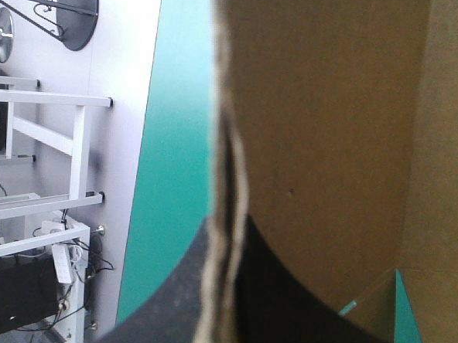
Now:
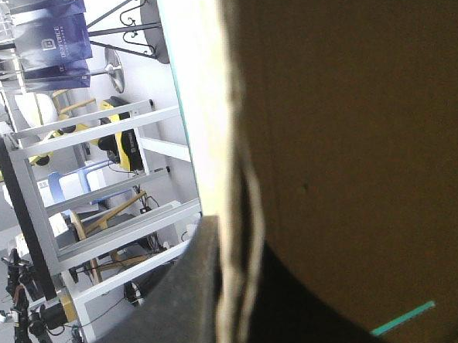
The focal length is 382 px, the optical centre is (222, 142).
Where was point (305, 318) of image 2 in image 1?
on the gripper
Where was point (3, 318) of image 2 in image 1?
out of view
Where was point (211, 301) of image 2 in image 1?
on the gripper
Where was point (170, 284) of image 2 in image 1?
on the gripper
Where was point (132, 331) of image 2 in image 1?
on the gripper
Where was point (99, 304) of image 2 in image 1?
out of view
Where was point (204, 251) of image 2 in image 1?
on the gripper
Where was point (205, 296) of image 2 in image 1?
on the gripper
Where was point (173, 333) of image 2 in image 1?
on the gripper
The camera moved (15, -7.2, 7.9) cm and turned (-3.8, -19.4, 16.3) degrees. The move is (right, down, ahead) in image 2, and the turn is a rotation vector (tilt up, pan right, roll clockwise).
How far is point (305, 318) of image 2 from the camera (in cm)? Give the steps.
Same point in image 1: it moves with the camera, so can't triangulate
Estimated depth: about 6.5 cm
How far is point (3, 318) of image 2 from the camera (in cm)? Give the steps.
Same point in image 1: out of view, so can't triangulate
Estimated depth: about 290.0 cm
